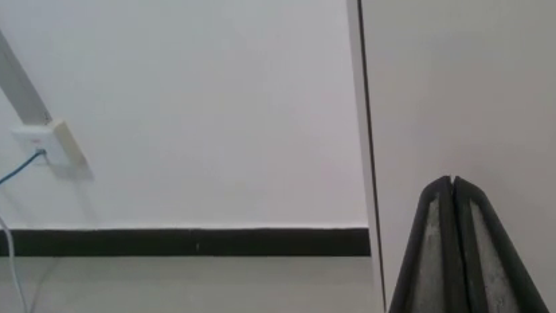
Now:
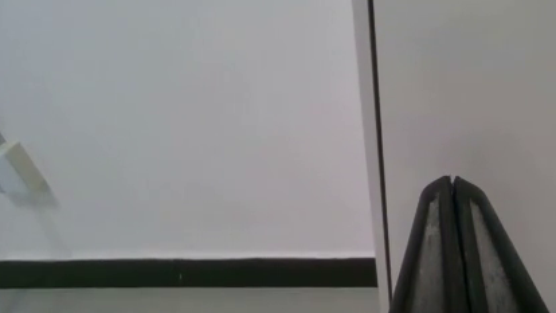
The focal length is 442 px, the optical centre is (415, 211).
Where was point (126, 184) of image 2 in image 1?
[154, 159]
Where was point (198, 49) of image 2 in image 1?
[220, 39]
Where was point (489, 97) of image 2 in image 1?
[449, 64]
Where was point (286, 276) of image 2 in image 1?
[292, 244]
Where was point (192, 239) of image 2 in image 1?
[209, 210]
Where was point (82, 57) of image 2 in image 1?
[123, 46]
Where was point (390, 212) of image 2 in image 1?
[377, 159]
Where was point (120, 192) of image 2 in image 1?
[148, 166]
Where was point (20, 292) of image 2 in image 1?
[55, 259]
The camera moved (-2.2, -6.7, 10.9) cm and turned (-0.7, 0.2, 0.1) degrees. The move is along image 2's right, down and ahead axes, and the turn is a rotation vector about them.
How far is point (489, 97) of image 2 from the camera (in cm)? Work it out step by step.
Same point in image 1: (449, 64)
Lens distortion: small
Without the rotation = (449, 64) rotated by (0.7, -0.2, -0.1) degrees = (447, 58)
Disparity in x = 447 − 489 = -42 px
Pixels from centre = 447 − 415 = 32 px
Depth = (focal length × move right − pixels from centre × move ahead) ÷ disparity = (442 × (-2.2) − 32 × 10.9) ÷ (-42) = (-972.4 − 348.8) ÷ (-42) = -1321.2 ÷ (-42) = 31.5 cm
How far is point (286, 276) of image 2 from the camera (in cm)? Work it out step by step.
Same point in image 1: (292, 244)
Lens distortion: small
Without the rotation = (292, 244) rotated by (0.7, -0.2, -0.1) degrees = (290, 239)
Disparity in y = 239 − 276 = -37 px
Pixels from centre = 239 − 211 = 28 px
Depth = (focal length × move down − pixels from centre × move ahead) ÷ disparity = (442 × (-6.7) − 28 × 10.9) ÷ (-37) = (-2961.4 − 305.2) ÷ (-37) = -3266.6 ÷ (-37) = 88.3 cm
